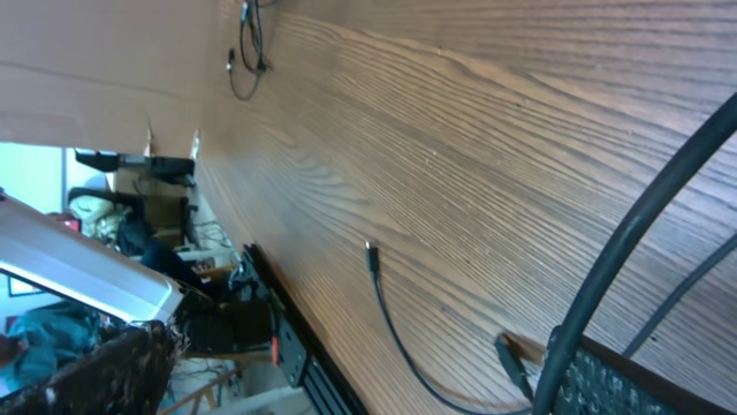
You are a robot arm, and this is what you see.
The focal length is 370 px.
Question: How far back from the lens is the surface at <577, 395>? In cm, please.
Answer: 8.3

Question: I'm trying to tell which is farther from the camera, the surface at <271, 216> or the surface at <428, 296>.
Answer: surface at <271, 216>

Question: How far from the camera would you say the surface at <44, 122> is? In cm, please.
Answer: 74.4

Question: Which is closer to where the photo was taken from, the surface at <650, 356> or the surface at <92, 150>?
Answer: surface at <650, 356>

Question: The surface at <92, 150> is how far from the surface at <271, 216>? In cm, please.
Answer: 51.6

